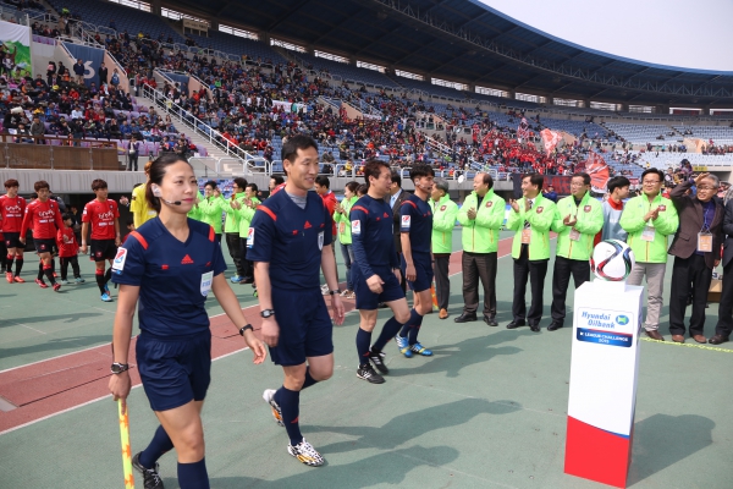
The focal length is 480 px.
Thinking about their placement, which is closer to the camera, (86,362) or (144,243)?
(144,243)

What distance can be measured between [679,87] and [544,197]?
207ft

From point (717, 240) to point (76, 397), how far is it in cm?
672

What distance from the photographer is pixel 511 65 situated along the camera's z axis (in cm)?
4788

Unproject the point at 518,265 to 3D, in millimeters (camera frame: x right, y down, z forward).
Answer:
(2022, 284, 6348)

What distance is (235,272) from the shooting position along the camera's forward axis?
10.1 metres

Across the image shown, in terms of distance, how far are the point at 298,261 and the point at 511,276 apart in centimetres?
752

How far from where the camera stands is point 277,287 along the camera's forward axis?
3037 millimetres

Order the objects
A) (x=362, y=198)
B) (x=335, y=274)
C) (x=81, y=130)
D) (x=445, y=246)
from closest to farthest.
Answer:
(x=335, y=274) < (x=362, y=198) < (x=445, y=246) < (x=81, y=130)

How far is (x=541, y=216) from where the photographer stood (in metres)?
6.01

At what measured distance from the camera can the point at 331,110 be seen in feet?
104

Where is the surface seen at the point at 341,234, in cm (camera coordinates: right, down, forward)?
(-45, -19, 854)

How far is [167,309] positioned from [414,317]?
10.2ft

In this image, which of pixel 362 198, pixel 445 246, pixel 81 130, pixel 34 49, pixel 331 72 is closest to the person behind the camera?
pixel 362 198

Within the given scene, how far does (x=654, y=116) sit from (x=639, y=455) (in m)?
66.6

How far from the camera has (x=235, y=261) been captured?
370 inches

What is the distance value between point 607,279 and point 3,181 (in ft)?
45.6

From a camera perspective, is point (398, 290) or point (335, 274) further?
point (398, 290)

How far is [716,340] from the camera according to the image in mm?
5500

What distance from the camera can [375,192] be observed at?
4.37 meters

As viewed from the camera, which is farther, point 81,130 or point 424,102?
point 424,102

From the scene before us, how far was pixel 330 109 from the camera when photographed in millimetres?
31781

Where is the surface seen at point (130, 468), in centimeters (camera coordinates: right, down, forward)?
(-114, 108, 231)
